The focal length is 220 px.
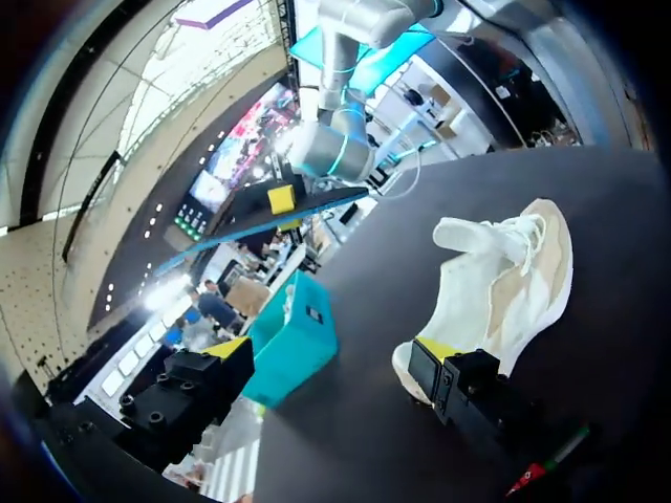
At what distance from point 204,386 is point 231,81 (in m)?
6.296

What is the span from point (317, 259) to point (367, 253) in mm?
1956

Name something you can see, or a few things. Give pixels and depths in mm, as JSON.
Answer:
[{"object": "shoe", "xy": [502, 283], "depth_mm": 142}]

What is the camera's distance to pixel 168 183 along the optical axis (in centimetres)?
480.1

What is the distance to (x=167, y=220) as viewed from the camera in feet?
17.850

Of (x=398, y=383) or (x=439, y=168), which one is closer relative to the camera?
(x=398, y=383)

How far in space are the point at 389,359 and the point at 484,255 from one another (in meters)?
0.237

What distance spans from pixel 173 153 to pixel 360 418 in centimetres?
650.6

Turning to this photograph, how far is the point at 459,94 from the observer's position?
1.266 meters

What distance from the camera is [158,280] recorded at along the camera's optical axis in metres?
5.451

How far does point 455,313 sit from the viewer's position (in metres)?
0.214

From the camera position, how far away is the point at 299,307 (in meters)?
0.536

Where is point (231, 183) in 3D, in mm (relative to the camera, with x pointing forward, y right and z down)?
(5891, -3052, -2187)

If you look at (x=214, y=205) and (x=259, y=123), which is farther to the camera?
(x=214, y=205)

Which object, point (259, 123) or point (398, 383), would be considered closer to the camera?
point (398, 383)

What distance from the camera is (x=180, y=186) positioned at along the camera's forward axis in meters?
5.116

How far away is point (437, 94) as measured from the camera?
6.447 ft

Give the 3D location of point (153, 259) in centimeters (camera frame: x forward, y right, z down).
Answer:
(562.8, -599.9, 7.9)
